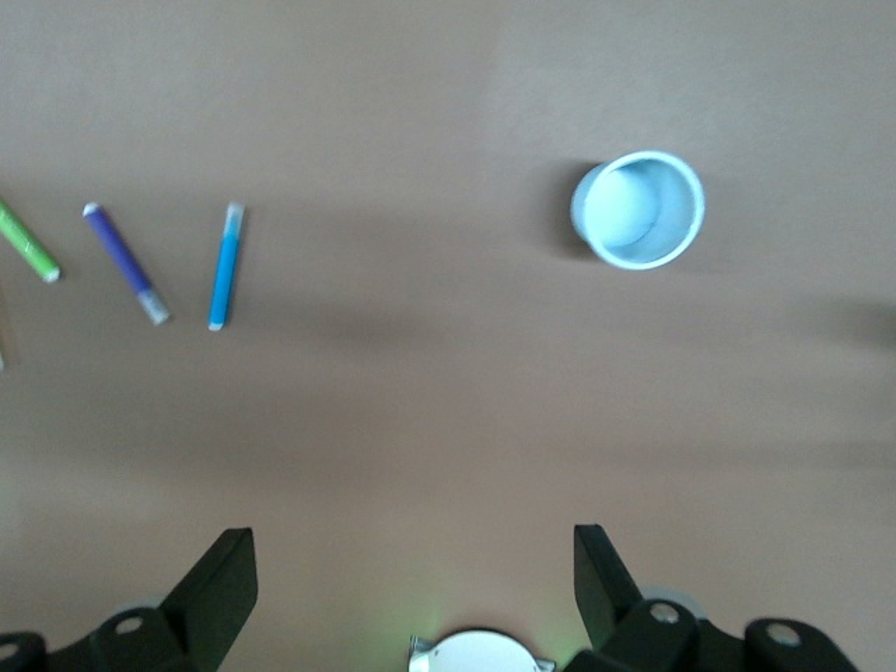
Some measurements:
tcp to the blue cup at x=639, y=207 along the approach axis, how far
Use a full sentence.
Ignoring sideways offset, the blue cup at x=639, y=207 is ahead of the fingertips along the approach axis by 0.357 m.
